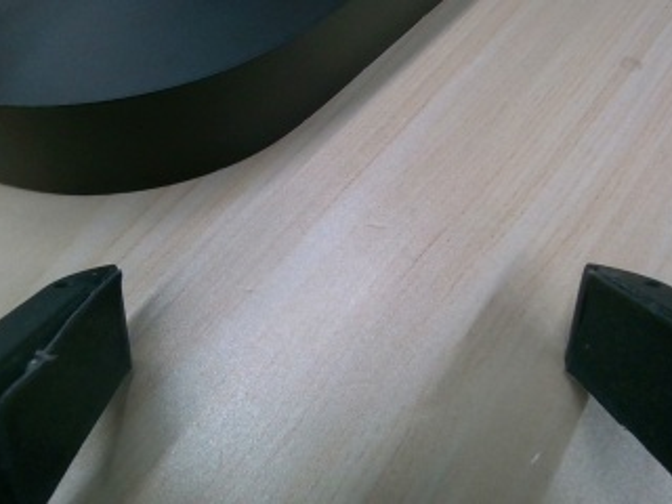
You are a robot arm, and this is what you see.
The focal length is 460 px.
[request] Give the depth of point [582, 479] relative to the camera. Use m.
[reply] ~0.09 meters
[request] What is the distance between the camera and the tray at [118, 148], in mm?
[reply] ~104 millimeters
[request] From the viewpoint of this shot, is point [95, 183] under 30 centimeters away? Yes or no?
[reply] yes
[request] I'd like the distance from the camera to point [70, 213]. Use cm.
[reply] ~11 centimeters
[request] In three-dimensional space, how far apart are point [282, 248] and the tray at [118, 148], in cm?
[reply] ~5 centimeters
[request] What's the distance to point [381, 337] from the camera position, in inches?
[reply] ~4 inches
